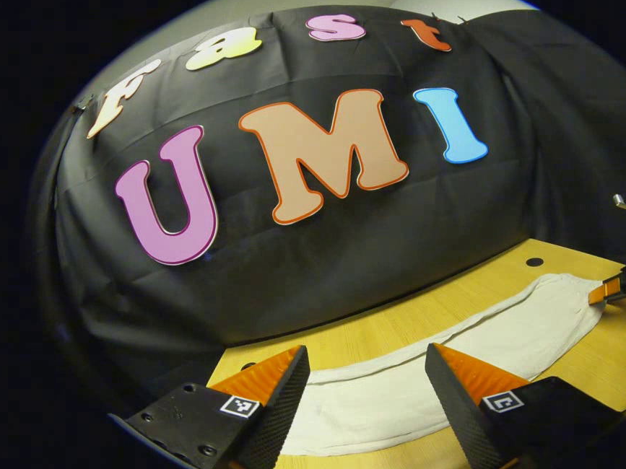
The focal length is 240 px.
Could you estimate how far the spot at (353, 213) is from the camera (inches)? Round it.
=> Its depth is about 20in.
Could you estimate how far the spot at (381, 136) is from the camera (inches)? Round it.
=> Its depth is about 19in.
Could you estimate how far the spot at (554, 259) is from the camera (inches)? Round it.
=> Its depth is about 15in.
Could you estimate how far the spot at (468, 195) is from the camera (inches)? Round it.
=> Its depth is about 20in.
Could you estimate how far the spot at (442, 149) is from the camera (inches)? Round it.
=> Its depth is about 20in.
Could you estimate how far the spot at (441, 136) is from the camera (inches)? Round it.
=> Its depth is about 20in.
